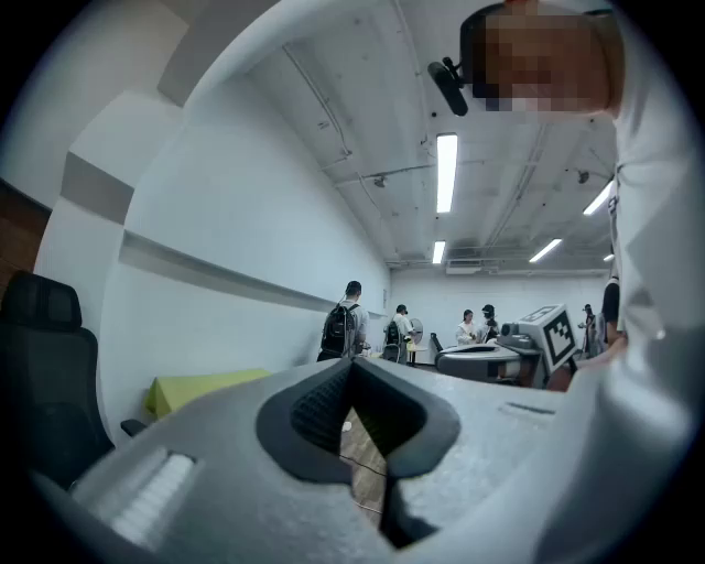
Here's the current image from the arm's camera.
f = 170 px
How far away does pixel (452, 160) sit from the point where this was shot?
About 4.1 ft.
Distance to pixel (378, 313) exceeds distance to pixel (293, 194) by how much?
About 7.9 ft.
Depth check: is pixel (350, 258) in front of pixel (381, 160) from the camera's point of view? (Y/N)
N.
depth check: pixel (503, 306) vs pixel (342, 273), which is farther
Pixel (503, 306).
